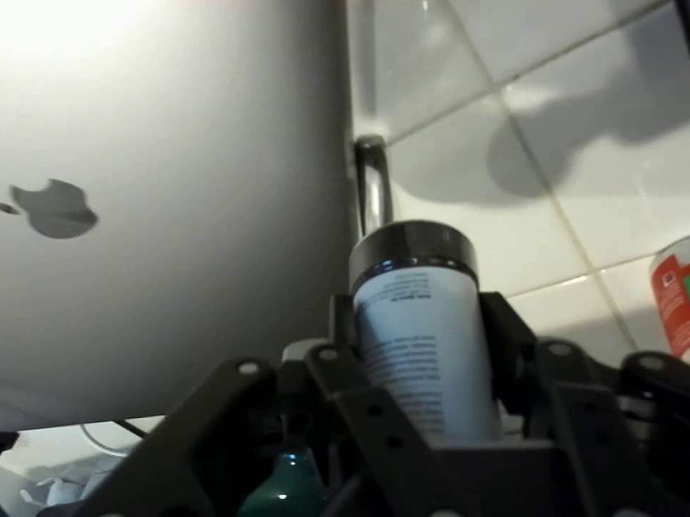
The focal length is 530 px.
[request] What distance is pixel column 282, row 52 from the camera at?
[reply] 18 cm.
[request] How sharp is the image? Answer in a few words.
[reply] Somewhat soft and grainy.
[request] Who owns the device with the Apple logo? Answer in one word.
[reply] Unknown
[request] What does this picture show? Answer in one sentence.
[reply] A black gripper is around a white, dark-capped container with printed text, beside a silver Apple laptop on a white tiled surface.
